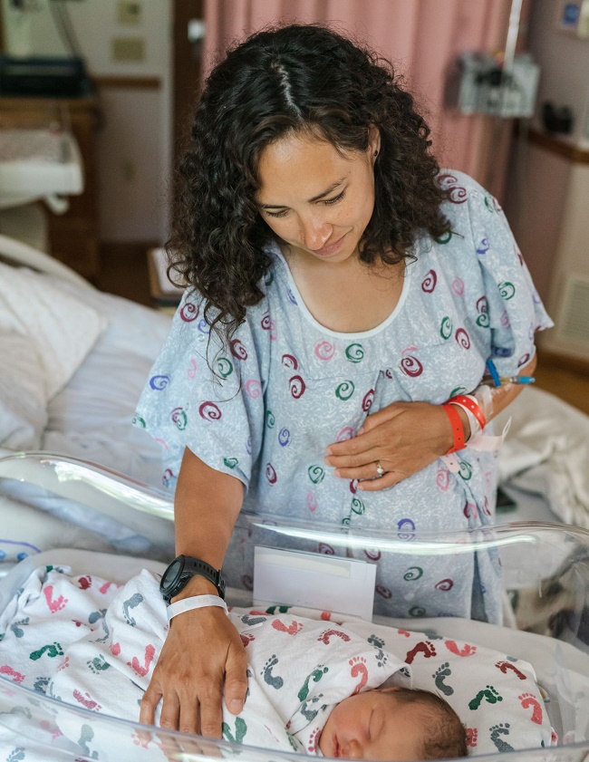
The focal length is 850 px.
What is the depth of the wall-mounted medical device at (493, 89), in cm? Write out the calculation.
Edge pixels: (448, 85), (538, 85)
Real size ≈ 32.7 cm
Apparent size = 538 − 448 = 90 px
Depth = focal length × real size / apparent size = 850 × 32.7 / 90 = 308.8 cm
